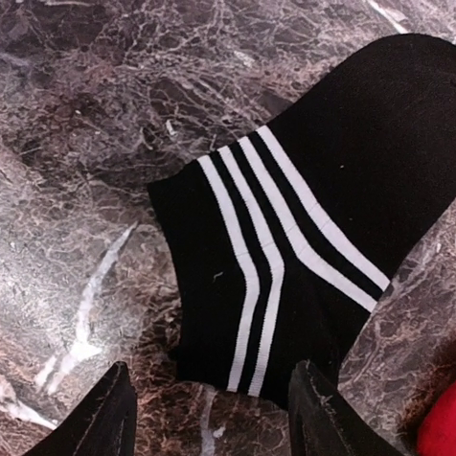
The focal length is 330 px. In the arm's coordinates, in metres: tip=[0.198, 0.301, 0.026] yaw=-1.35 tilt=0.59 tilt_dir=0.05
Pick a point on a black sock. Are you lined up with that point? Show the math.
Black sock: pixel (290, 225)
Spot straight below the gripper: (207, 385)
Gap right in the picture: about 0.028 m
Gap up in the picture: about 0.054 m
Picture right, in the arm's axes = (cos(yaw), sin(yaw)) = (cos(-1.35), sin(-1.35)) = (0.219, -0.976)
Picture up, in the arm's axes = (-sin(yaw), cos(yaw)) = (0.976, 0.219)
Move = gap right * picture right + gap up * picture up = 0.028 * (0.219, -0.976) + 0.054 * (0.976, 0.219) = (0.059, -0.016) m
New position = tip + move = (0.198, 0.301) + (0.059, -0.016) = (0.257, 0.285) m
Distance to move = sqrt(0.059^2 + (-0.016)^2) = 0.061 m
Lined up (within 0.02 m)? 0.061 >= 0.02, so no
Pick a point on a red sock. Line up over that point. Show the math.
Red sock: pixel (445, 436)
Spot straight below the gripper: (207, 385)
Gap right in the picture: about 0.110 m
Gap up in the picture: about -0.043 m
Picture right, in the arm's axes = (cos(yaw), sin(yaw)) = (cos(-1.35), sin(-1.35)) = (0.219, -0.976)
Picture up, in the arm's axes = (-sin(yaw), cos(yaw)) = (0.976, 0.219)
Move = gap right * picture right + gap up * picture up = 0.110 * (0.219, -0.976) + (-0.043) * (0.976, 0.219) = (-0.018, -0.117) m
New position = tip + move = (0.198, 0.301) + (-0.018, -0.117) = (0.180, 0.184) m
Distance to move = sqrt((-0.018)^2 + (-0.117)^2) = 0.118 m
Lined up to begin with (within 0.02 m)? 0.118 >= 0.02, so no
